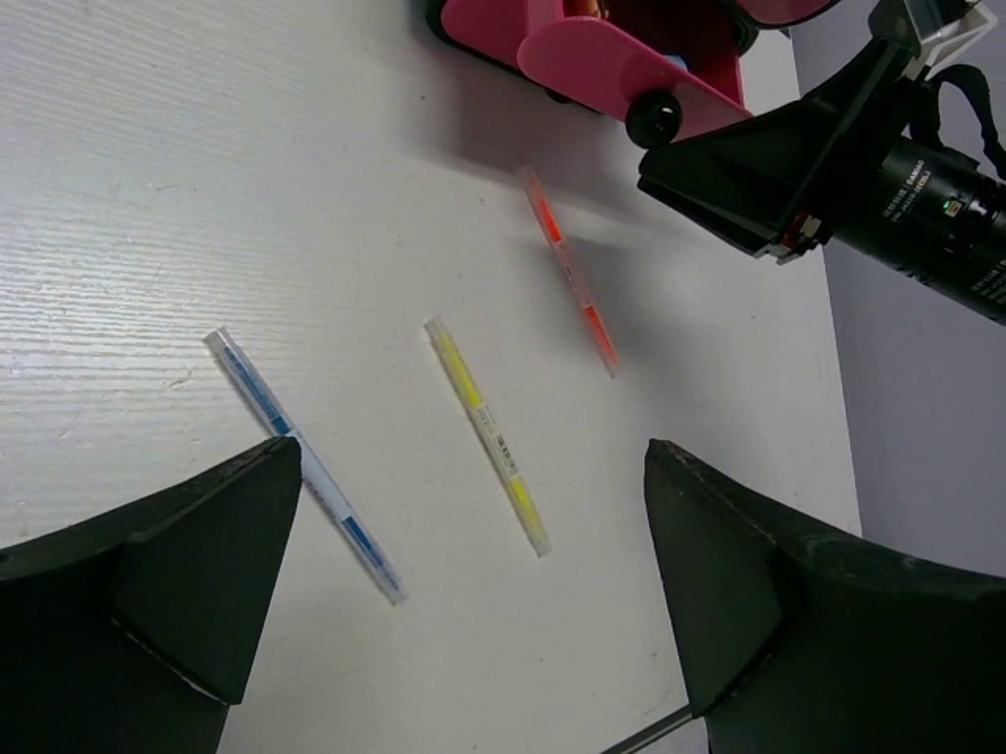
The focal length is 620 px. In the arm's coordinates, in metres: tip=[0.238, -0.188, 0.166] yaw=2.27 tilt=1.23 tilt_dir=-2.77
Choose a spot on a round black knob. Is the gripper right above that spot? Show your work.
Round black knob: pixel (654, 113)
Spot straight below the gripper: (238, 480)
Offset right in the image ≈ 0.160 m
Offset up in the image ≈ 0.195 m
Image right, in the arm's axes = (cos(yaw), sin(yaw)) = (cos(2.27), sin(2.27)) = (-0.644, 0.765)
Image up, in the arm's axes = (-sin(yaw), cos(yaw)) = (-0.765, -0.644)
Move = offset right × image right + offset up × image up = 0.160 × (-0.644, 0.765) + 0.195 × (-0.765, -0.644) = (-0.252, -0.003) m
New position = tip + move = (0.238, -0.188) + (-0.252, -0.003) = (-0.014, -0.191) m
Length of the move = √((-0.252)² + (-0.003)²) = 0.252 m
Lined up (within 0.02 m)? 0.252 ≥ 0.02, so no
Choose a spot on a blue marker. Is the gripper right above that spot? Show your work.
Blue marker: pixel (253, 388)
Spot straight below the gripper: (238, 480)
Offset right in the image ≈ 0.002 m
Offset up in the image ≈ 0.040 m
Image right, in the arm's axes = (cos(yaw), sin(yaw)) = (cos(2.27), sin(2.27)) = (-0.644, 0.765)
Image up, in the arm's axes = (-sin(yaw), cos(yaw)) = (-0.765, -0.644)
Move = offset right × image right + offset up × image up = 0.002 × (-0.644, 0.765) + 0.040 × (-0.765, -0.644) = (-0.032, -0.024) m
New position = tip + move = (0.238, -0.188) + (-0.032, -0.024) = (0.206, -0.212) m
Length of the move = √((-0.032)² + (-0.024)²) = 0.040 m
Lined up (within 0.02 m)? 0.040 ≥ 0.02, so no
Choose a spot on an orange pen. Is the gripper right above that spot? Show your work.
Orange pen: pixel (536, 195)
Spot straight below the gripper: (238, 480)
Offset right in the image ≈ 0.168 m
Offset up in the image ≈ 0.191 m
Image right, in the arm's axes = (cos(yaw), sin(yaw)) = (cos(2.27), sin(2.27)) = (-0.644, 0.765)
Image up, in the arm's axes = (-sin(yaw), cos(yaw)) = (-0.765, -0.644)
Move = offset right × image right + offset up × image up = 0.168 × (-0.644, 0.765) + 0.191 × (-0.765, -0.644) = (-0.254, 0.006) m
New position = tip + move = (0.238, -0.188) + (-0.254, 0.006) = (-0.016, -0.182) m
Length of the move = √((-0.254)² + 0.006²) = 0.254 m
Lined up (within 0.02 m)? 0.254 ≥ 0.02, so no
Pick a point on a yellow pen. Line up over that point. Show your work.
Yellow pen: pixel (445, 346)
Spot straight below the gripper: (238, 480)
Offset right in the image ≈ 0.102 m
Offset up in the image ≈ 0.078 m
Image right, in the arm's axes = (cos(yaw), sin(yaw)) = (cos(2.27), sin(2.27)) = (-0.644, 0.765)
Image up, in the arm's axes = (-sin(yaw), cos(yaw)) = (-0.765, -0.644)
Move = offset right × image right + offset up × image up = 0.102 × (-0.644, 0.765) + 0.078 × (-0.765, -0.644) = (-0.125, 0.028) m
New position = tip + move = (0.238, -0.188) + (-0.125, 0.028) = (0.113, -0.160) m
Length of the move = √((-0.125)² + 0.028²) = 0.128 m
Already lined up (within 0.02 m)? 0.128 ≥ 0.02, so no
